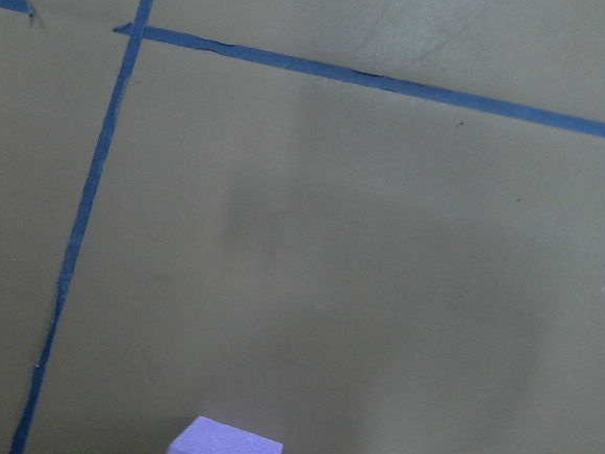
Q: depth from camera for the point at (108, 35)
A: approximately 35.7 centimeters
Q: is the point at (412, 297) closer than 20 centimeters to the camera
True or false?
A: false
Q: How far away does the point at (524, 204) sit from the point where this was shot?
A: approximately 32.4 centimeters
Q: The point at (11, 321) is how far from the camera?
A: approximately 34.1 centimeters
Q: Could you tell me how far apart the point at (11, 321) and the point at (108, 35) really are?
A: approximately 21.8 centimeters
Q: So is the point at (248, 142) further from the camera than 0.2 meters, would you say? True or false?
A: true
